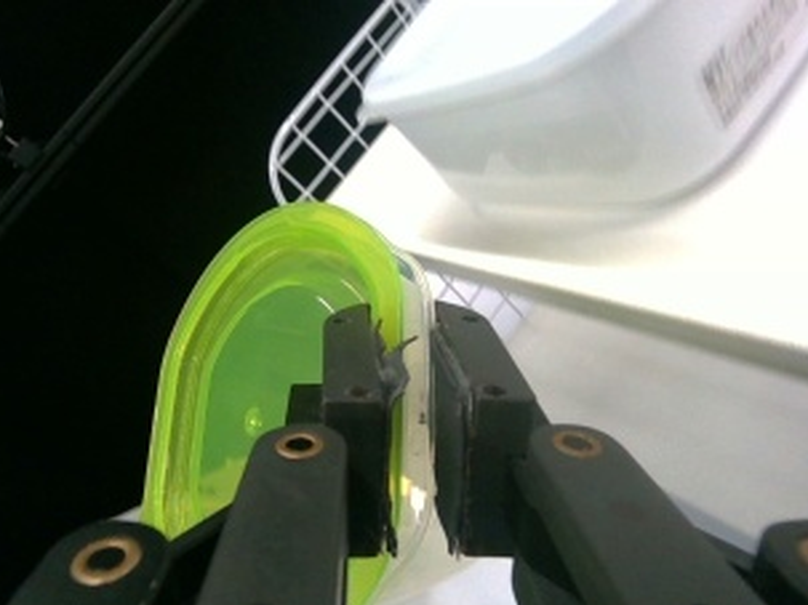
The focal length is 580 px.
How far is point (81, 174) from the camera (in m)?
1.06
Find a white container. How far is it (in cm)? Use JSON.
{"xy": [601, 91], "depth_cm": 13.7}
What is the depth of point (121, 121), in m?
1.06
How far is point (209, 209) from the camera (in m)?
1.18
